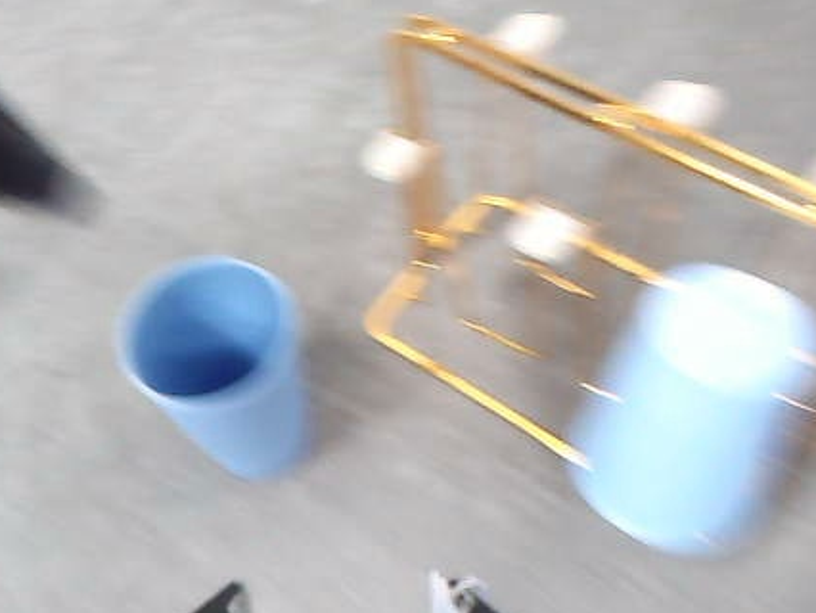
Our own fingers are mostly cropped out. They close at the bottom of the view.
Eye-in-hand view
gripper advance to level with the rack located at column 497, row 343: 0.37 m.
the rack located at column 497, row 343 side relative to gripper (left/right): Right.
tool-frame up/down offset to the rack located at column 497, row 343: 0.06 m down.
